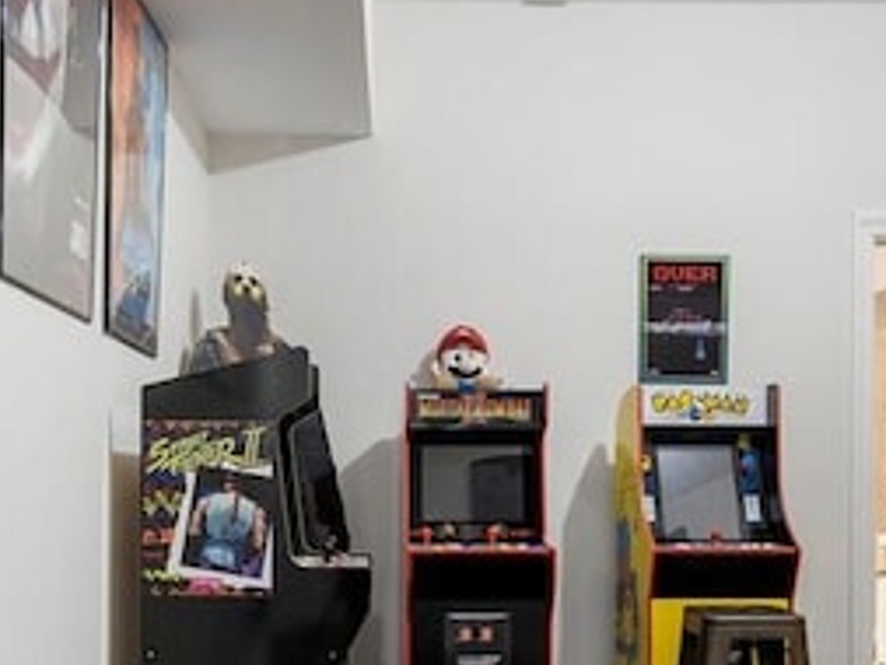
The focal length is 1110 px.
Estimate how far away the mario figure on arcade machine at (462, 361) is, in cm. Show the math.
Edge pixels: (417, 378), (499, 379)
Physical size ≈ 28.1 cm
Size in pixels = √((499 − 417)² + (379 − 378)²) = 82 px
Depth = focal length × physical size ÷ size in pixels = 1110 × 28.1 ÷ 82 = 380.4 cm
